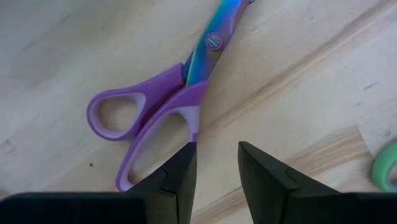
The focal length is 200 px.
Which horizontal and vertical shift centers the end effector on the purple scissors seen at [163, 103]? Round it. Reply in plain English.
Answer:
The move is 3 centimeters left and 2 centimeters up.
